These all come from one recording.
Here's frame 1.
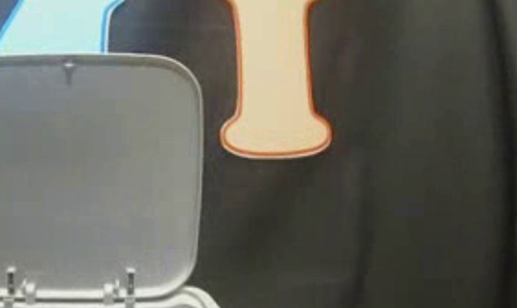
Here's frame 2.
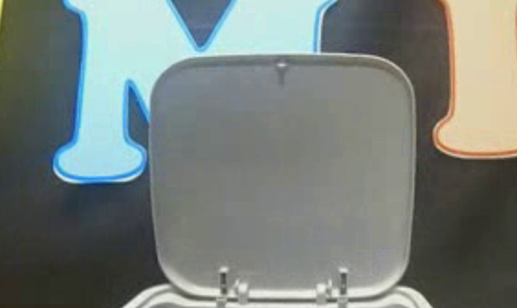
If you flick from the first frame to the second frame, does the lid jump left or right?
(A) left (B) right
(B)
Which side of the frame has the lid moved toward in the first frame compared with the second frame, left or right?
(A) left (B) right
(A)
